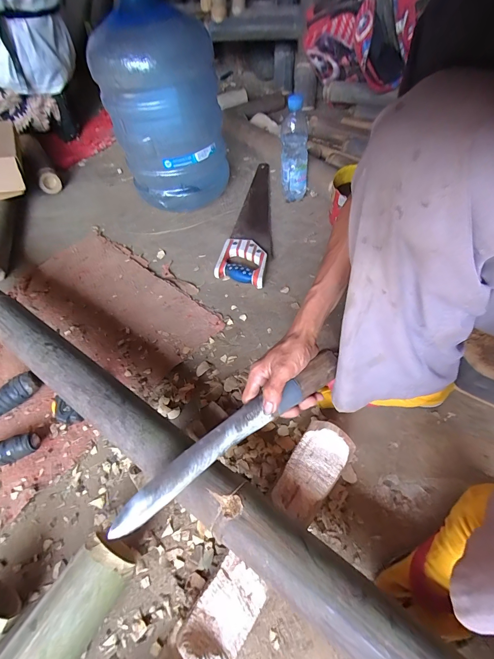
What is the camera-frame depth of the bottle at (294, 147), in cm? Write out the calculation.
Edges: (293, 93), (293, 202)
Actual size parallel to the image plane: about 27.3 cm
Apparent size = 202 - 93 = 109 px
Focal length: about 320 px
Distance from the camera = focal length * actual size / apparent size = 320 * 27.3 / 109 = 80.1 cm
